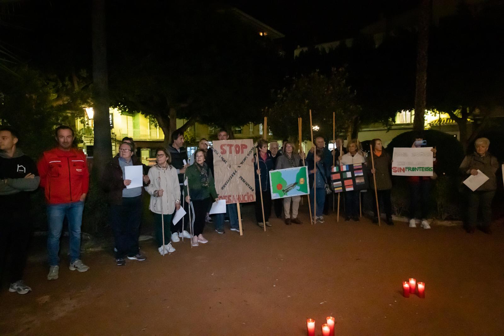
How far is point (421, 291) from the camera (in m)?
4.062
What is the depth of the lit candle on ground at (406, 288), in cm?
408.2
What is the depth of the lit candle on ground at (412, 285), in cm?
416.0
